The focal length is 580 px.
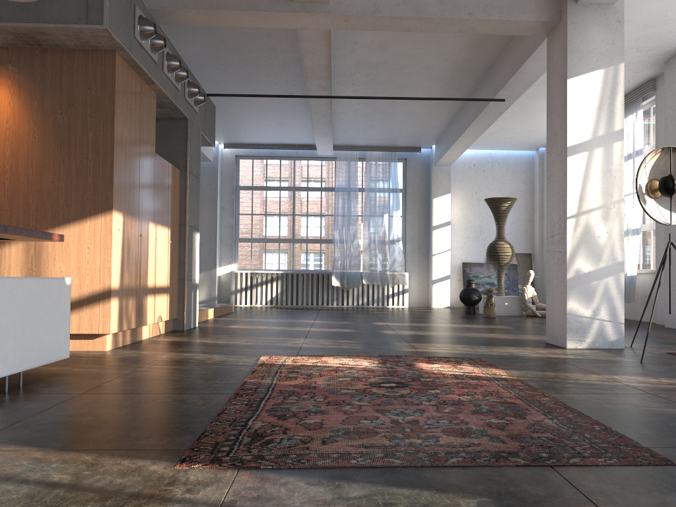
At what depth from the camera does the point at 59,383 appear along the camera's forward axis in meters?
3.61

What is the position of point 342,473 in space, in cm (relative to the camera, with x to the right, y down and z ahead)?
(-7, 70, 199)

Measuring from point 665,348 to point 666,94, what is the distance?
4.71 metres

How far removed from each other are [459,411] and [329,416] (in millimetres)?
658

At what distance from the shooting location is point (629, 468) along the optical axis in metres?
2.07

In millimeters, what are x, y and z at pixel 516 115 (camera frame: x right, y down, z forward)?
(3064, -3002, 11666)

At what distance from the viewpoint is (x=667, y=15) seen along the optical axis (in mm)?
7230

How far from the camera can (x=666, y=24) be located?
7472 mm

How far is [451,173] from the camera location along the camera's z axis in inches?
583

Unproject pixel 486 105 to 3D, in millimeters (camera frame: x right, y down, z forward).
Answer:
(1986, -2596, 9426)

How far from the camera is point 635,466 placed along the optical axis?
209 centimetres

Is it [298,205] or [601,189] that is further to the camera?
[298,205]

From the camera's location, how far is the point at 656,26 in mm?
7531

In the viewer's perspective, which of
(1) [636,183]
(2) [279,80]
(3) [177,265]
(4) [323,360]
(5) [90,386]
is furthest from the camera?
(2) [279,80]

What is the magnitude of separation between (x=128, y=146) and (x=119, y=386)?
9.50 feet

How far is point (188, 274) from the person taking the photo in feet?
24.9

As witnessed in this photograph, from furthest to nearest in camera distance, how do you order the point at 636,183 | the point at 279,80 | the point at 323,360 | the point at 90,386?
the point at 279,80, the point at 636,183, the point at 323,360, the point at 90,386

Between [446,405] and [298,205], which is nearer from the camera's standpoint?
[446,405]

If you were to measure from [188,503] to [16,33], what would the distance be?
484cm

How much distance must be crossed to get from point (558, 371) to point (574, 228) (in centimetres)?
206

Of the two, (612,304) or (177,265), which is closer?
(612,304)

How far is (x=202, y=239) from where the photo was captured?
1413cm

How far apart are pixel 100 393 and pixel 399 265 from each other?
433 inches
